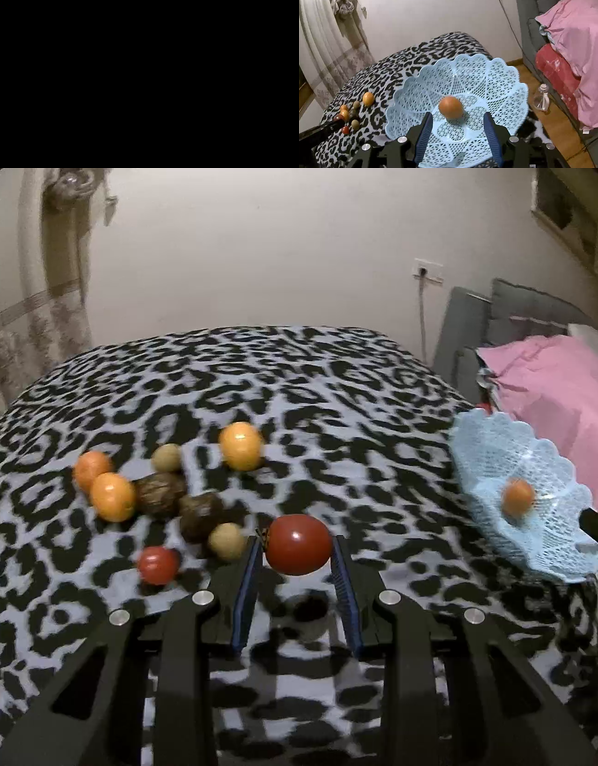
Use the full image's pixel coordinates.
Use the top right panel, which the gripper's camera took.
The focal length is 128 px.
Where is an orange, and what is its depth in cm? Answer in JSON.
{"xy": [450, 107], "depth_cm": 18.9}
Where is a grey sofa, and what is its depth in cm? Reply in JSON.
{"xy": [526, 16], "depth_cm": 99.9}
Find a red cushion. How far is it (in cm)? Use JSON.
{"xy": [555, 69], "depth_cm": 78.2}
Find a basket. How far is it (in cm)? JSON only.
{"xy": [489, 80], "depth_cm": 23.1}
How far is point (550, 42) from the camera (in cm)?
84.7
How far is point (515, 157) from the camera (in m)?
0.057
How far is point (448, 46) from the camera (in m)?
0.457
